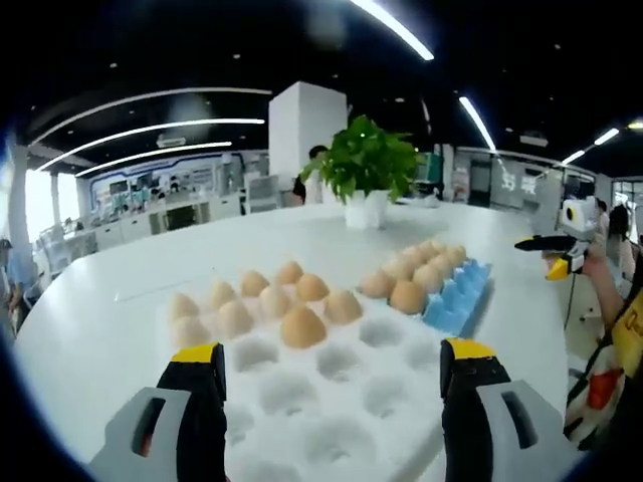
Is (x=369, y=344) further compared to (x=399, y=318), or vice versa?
(x=399, y=318)

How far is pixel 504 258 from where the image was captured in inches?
15.90

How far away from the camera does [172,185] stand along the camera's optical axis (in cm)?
439.0

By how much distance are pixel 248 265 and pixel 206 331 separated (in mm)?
258

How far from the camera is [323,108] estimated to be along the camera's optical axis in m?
3.11

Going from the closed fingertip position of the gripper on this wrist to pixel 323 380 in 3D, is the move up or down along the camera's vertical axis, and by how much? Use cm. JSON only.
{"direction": "down", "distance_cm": 5.2}

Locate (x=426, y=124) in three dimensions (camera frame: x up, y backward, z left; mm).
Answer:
(997, -1425, -809)

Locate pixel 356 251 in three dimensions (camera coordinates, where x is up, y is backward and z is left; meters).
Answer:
(-0.016, -0.489, -0.063)

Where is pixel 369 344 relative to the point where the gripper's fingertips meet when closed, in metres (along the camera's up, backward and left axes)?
(-0.039, -0.049, -0.039)

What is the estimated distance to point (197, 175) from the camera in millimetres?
4829

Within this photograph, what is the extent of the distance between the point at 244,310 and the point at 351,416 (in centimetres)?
14.3

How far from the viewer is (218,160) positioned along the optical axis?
5.12 meters

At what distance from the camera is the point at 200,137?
4.47m

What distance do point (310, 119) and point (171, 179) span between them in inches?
161.87

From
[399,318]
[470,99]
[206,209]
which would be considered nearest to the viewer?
[399,318]

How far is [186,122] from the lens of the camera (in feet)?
10.77

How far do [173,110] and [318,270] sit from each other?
4533 millimetres

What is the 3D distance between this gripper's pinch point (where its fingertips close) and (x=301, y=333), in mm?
60

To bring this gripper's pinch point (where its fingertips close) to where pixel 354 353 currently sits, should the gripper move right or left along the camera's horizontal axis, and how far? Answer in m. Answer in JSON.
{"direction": "right", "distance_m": 0.024}

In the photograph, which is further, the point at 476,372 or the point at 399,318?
the point at 399,318

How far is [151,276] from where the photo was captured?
353 millimetres

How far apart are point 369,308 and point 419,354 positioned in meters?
0.08

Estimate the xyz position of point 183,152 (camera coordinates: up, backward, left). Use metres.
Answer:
(2.490, -4.365, 3.911)

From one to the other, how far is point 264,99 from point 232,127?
1632 millimetres

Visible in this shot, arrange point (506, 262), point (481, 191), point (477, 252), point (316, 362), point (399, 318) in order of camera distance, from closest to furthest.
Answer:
point (316, 362), point (399, 318), point (506, 262), point (477, 252), point (481, 191)

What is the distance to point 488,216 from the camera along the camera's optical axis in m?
0.95

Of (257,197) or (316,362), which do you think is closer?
(316,362)
